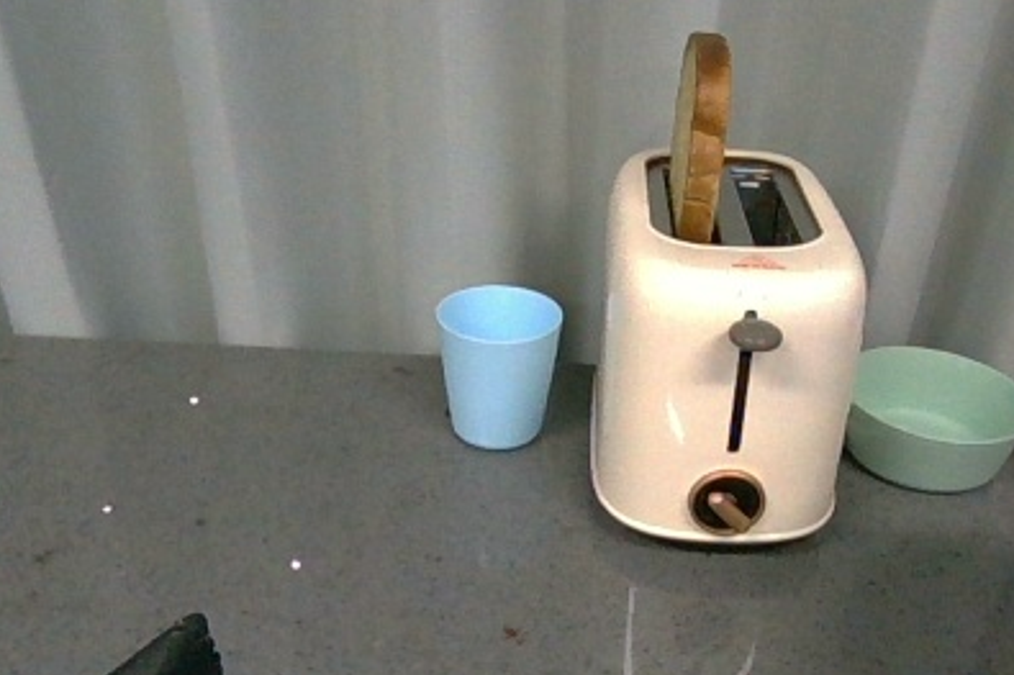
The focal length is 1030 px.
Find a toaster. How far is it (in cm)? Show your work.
Location: (732, 334)
Edges: (603, 337), (856, 358)
Apparent size = √((856 − 603)² + (358 − 337)²) = 254 px
Actual size ≈ 12.8 cm
Distance from the camera = focal length × actual size / apparent size = 1030 × 12.8 / 254 = 51.9 cm
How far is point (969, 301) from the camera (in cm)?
75.2
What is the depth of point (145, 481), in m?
0.621
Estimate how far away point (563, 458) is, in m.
0.656
